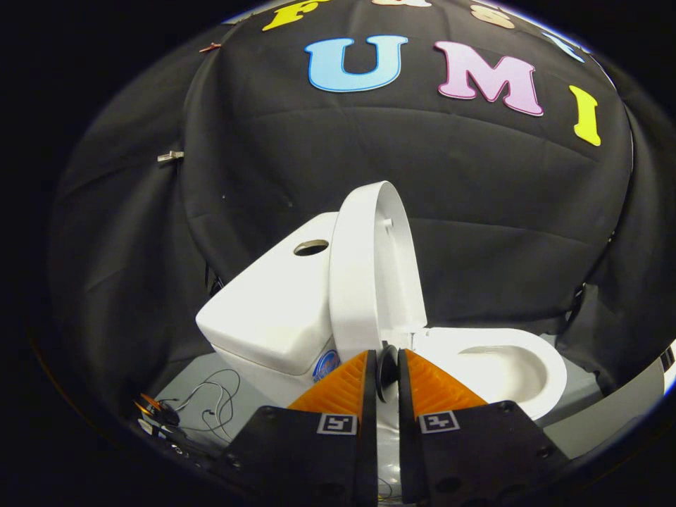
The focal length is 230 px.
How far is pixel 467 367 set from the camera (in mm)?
447

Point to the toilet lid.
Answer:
(369, 272)

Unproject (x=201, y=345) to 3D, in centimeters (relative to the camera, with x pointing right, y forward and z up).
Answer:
(-67.1, 86.7, -46.8)

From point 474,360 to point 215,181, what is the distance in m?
1.033

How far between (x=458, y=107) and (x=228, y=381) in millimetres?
1355

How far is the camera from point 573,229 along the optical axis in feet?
1.689

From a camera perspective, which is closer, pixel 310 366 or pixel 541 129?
pixel 310 366

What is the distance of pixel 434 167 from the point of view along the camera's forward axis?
574 mm

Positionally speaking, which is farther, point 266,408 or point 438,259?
point 438,259

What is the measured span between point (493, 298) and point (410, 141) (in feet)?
2.362

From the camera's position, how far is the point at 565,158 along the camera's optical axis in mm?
410

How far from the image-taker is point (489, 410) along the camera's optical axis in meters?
0.052

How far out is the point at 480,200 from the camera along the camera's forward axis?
1.914 ft

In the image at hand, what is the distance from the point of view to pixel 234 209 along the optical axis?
0.766 m

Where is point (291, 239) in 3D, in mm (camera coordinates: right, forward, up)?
(-71, 343, 25)

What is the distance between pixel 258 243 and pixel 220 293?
0.632 metres

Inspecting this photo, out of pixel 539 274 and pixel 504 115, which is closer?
pixel 504 115

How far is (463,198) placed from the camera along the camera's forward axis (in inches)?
23.42
